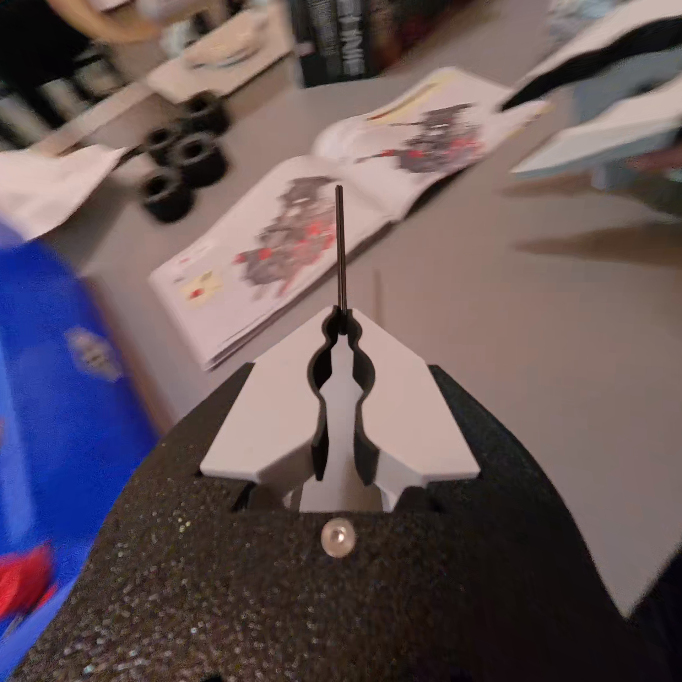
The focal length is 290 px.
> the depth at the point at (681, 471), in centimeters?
15.3 centimeters
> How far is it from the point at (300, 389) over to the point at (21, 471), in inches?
4.5 inches
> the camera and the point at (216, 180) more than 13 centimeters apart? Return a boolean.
true
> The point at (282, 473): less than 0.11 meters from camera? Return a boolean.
true
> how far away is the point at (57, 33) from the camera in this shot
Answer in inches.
44.6 inches
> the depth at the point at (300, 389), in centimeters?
8.7 centimeters
